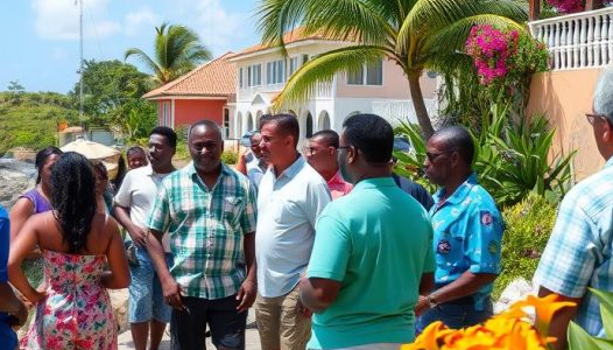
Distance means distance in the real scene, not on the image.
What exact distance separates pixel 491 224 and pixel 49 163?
289 centimetres

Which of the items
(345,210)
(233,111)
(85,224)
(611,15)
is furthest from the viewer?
(233,111)

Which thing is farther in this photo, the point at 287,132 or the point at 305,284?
the point at 287,132

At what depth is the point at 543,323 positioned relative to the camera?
193 centimetres

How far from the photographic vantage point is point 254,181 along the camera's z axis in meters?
9.43

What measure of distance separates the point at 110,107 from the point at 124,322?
57.8 metres

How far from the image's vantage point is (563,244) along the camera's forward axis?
3.17m

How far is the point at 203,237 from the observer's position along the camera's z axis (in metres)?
5.90

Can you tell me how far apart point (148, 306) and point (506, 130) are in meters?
7.15

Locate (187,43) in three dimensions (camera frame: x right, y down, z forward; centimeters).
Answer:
(-765, -840, 6089)

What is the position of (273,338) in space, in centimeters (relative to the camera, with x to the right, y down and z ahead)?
(-21, 103, 601)

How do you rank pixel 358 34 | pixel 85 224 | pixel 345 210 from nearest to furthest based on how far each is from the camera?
1. pixel 345 210
2. pixel 85 224
3. pixel 358 34

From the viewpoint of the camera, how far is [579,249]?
10.3ft

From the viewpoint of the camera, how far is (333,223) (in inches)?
159

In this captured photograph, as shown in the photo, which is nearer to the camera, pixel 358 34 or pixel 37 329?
pixel 37 329

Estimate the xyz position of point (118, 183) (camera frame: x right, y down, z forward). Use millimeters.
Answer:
(-1906, 88, 9655)

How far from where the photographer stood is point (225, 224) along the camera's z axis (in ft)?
19.6

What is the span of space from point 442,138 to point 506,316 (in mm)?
3247

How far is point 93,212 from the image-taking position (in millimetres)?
4975

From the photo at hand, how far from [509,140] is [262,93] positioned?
30755 mm

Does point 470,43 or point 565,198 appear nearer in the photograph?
point 565,198

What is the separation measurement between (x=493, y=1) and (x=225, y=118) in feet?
122

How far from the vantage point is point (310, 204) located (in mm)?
5557
